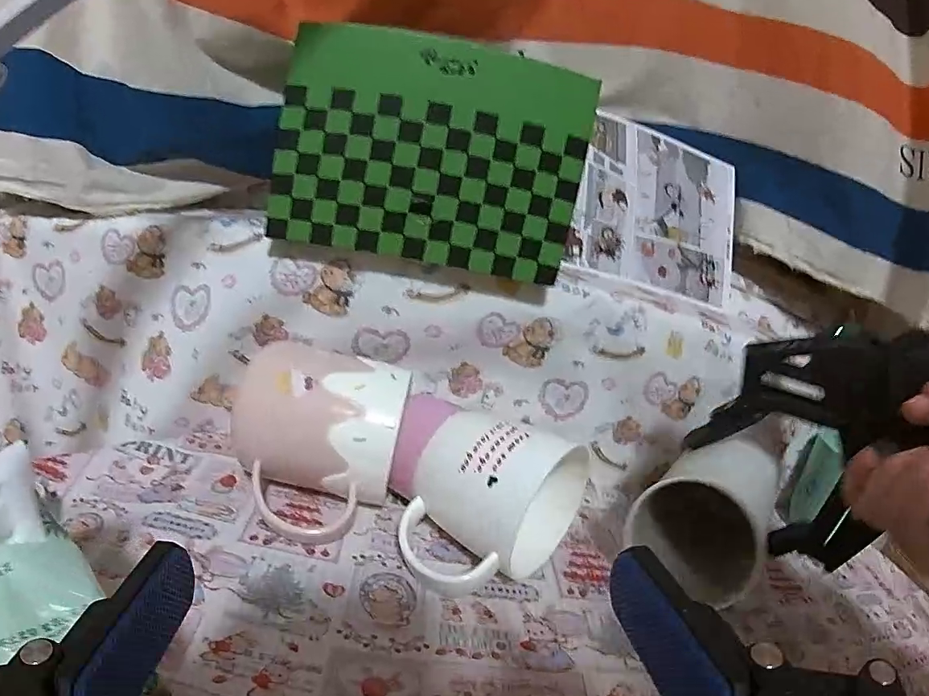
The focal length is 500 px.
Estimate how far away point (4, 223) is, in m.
0.276
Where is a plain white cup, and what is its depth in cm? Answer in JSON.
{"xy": [501, 485], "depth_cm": 22.8}
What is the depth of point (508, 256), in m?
0.271
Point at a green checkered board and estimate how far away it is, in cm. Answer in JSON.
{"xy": [376, 169], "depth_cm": 24.8}
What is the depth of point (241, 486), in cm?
28.9
